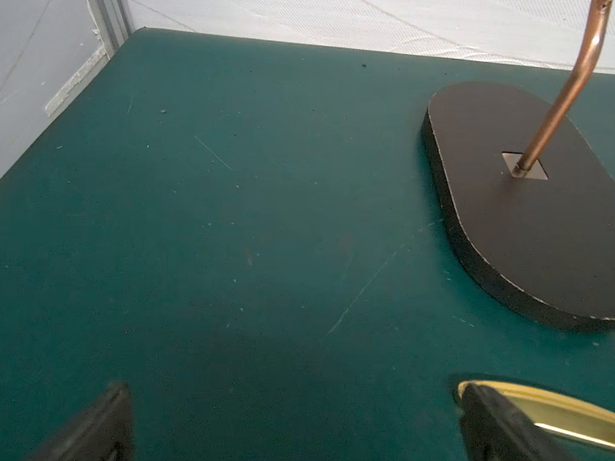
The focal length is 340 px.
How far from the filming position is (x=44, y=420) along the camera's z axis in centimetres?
15.6

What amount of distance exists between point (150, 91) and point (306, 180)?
7.23 inches

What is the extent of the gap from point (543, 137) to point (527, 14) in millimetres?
203

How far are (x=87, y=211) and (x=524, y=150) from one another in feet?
1.033

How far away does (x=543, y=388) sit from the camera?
17.3 centimetres

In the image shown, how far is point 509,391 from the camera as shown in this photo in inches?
6.62

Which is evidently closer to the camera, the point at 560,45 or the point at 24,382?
the point at 24,382

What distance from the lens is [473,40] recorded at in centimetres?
36.2

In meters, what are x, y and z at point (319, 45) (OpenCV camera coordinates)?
(0.014, -0.203, 0.386)

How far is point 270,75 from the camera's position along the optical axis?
1.105 feet

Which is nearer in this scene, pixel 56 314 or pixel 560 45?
pixel 56 314

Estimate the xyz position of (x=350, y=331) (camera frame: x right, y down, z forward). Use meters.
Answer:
(0.023, 0.051, 0.186)

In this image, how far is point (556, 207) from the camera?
22.1 centimetres

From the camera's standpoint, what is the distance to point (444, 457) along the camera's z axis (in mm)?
155

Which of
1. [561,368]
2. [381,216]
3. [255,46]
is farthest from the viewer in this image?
[255,46]

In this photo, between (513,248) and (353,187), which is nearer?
(513,248)

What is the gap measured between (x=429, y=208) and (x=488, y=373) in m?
0.105

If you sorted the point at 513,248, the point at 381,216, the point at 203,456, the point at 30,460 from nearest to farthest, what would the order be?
the point at 30,460 → the point at 203,456 → the point at 513,248 → the point at 381,216

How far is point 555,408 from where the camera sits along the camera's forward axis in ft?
0.540

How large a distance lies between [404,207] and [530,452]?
0.580ft

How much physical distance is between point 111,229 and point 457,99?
289 mm

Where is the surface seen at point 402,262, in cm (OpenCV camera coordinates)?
(5.9, 1.8, 21.2)

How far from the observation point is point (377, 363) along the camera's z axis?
17.7cm
